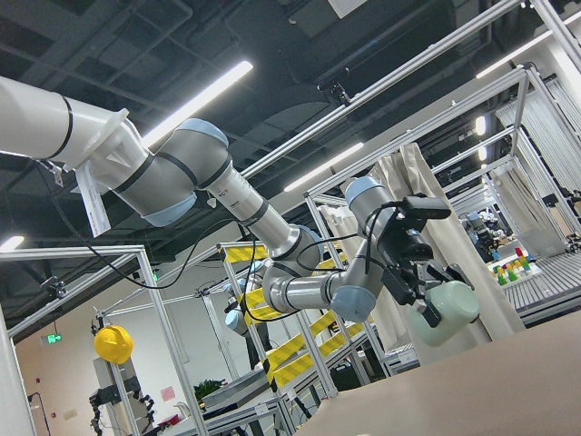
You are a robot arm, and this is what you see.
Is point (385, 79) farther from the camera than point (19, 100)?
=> Yep.
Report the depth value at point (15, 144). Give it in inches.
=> 27.0 inches.
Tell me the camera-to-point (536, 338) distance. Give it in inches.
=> 44.7 inches.
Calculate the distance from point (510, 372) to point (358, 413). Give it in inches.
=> 17.0 inches.
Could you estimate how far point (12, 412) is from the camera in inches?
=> 18.6 inches.
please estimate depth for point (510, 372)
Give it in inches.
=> 37.4 inches.
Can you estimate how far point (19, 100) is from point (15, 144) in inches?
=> 2.9 inches.
